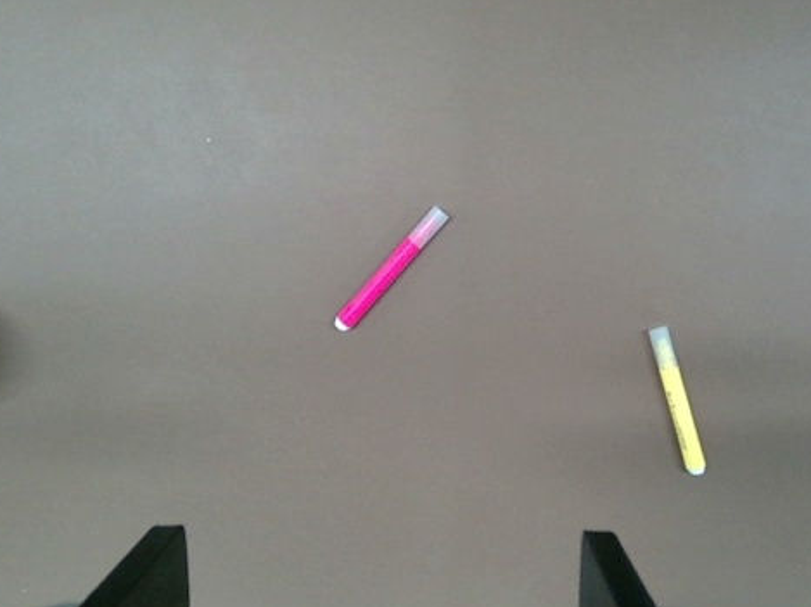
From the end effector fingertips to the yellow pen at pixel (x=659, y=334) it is 17.6 inches.
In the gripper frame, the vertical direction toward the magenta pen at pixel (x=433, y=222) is up.
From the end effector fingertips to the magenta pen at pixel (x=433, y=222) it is 16.5 inches.
